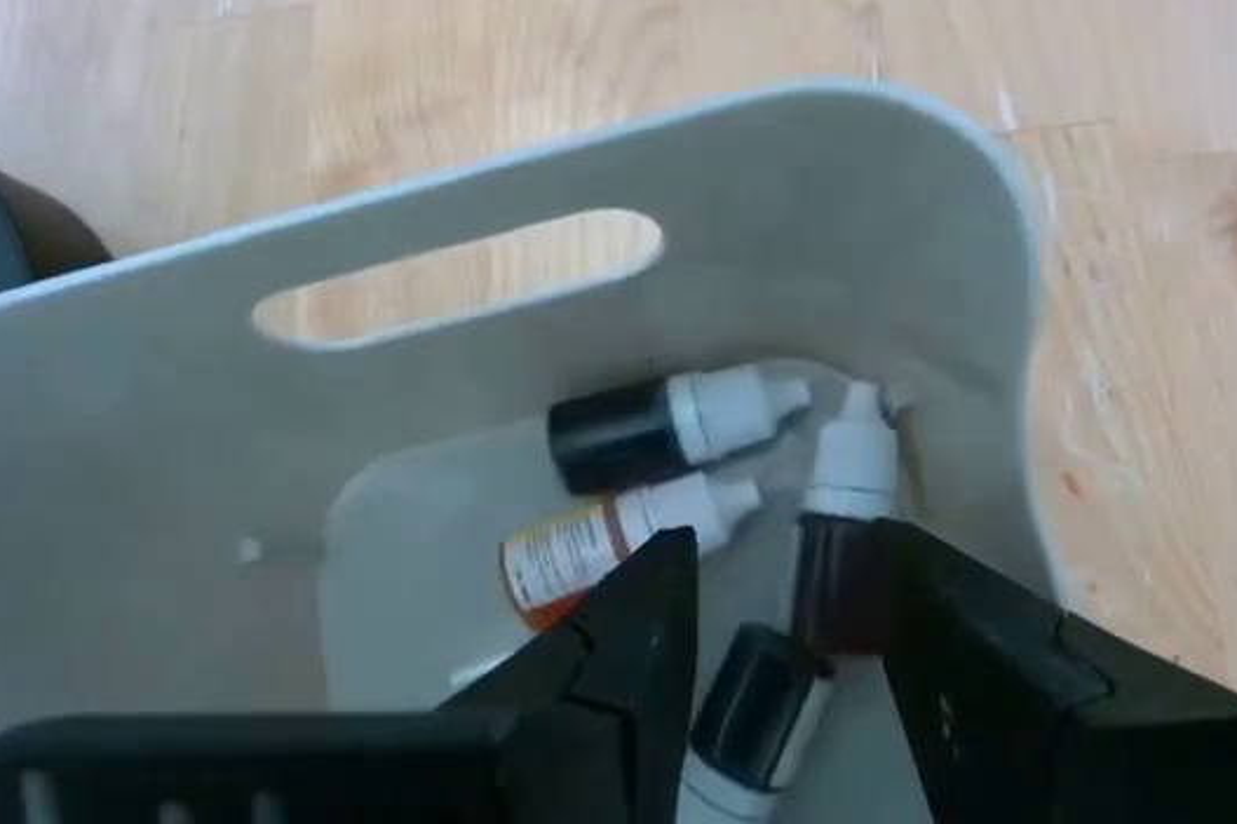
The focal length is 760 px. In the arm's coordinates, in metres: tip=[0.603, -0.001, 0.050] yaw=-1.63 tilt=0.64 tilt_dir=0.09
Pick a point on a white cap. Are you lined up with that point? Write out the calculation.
White cap: at (853, 468)
Going straight down, the gripper lands at: (781, 559)
Offset right in the picture ≈ 0.012 m
Offset up in the picture ≈ 0.015 m
Picture right, in the arm's axes = (cos(yaw), sin(yaw)) = (cos(-1.63), sin(-1.63)) = (-0.059, -0.998)
Picture up, in the arm's axes = (-sin(yaw), cos(yaw)) = (0.998, -0.059)
Move = offset right × picture right + offset up × picture up = 0.012 × (-0.059, -0.998) + 0.015 × (0.998, -0.059) = (0.014, -0.013) m
Goal = tip + move = (0.603, -0.001) + (0.014, -0.013) = (0.617, -0.014) m
Length of the move = √(0.014² + (-0.013)²) = 0.019 m
Lined up (within 0.02 m)? 0.019 < 0.02, so yes
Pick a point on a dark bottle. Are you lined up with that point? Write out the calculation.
Dark bottle: at (749, 707)
Going straight down, the gripper lands at: (781, 559)
Offset right in the picture ≈ -0.006 m
Offset up in the picture ≈ -0.024 m
Picture right, in the arm's axes = (cos(yaw), sin(yaw)) = (cos(-1.63), sin(-1.63)) = (-0.059, -0.998)
Picture up, in the arm's axes = (-sin(yaw), cos(yaw)) = (0.998, -0.059)
Move = offset right × picture right + offset up × picture up = -0.006 × (-0.059, -0.998) + (-0.024) × (0.998, -0.059) = (-0.024, 0.007) m
Goal = tip + move = (0.603, -0.001) + (-0.024, 0.007) = (0.579, 0.006) m
Length of the move = √((-0.024)² + 0.007²) = 0.025 m
Lined up (within 0.02 m)? 0.025 ≥ 0.02, so no
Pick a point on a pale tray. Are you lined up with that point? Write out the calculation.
Pale tray: at (937, 259)
Going straight down, the gripper lands at: (781, 559)
Offset right in the picture ≈ 0.022 m
Offset up in the picture ≈ 0.035 m
Picture right, in the arm's axes = (cos(yaw), sin(yaw)) = (cos(-1.63), sin(-1.63)) = (-0.059, -0.998)
Picture up, in the arm's axes = (-sin(yaw), cos(yaw)) = (0.998, -0.059)
Move = offset right × picture right + offset up × picture up = 0.022 × (-0.059, -0.998) + 0.035 × (0.998, -0.059) = (0.034, -0.024) m
Goal = tip + move = (0.603, -0.001) + (0.034, -0.024) = (0.637, -0.025) m
Length of the move = √(0.034² + (-0.024)²) = 0.042 m
Lined up (within 0.02 m)? 0.042 ≥ 0.02, so no
